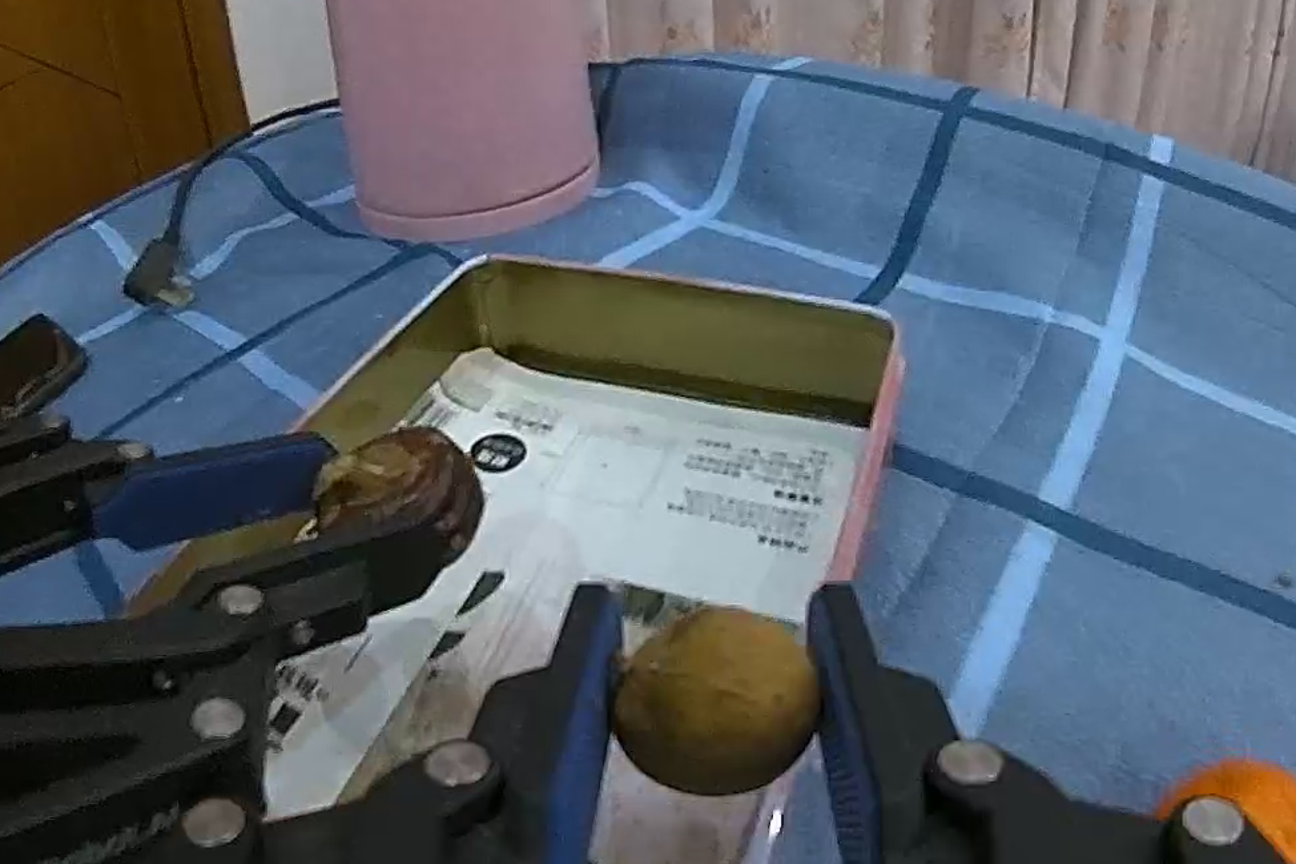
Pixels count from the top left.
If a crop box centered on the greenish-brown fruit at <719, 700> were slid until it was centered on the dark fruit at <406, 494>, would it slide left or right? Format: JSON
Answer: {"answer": "left"}
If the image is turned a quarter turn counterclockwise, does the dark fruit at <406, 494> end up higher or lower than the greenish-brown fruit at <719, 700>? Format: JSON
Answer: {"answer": "lower"}
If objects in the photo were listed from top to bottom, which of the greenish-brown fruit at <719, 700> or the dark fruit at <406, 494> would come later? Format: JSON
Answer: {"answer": "the greenish-brown fruit"}
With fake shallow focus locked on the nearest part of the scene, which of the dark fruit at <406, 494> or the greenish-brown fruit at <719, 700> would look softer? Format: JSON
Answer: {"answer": "the dark fruit"}
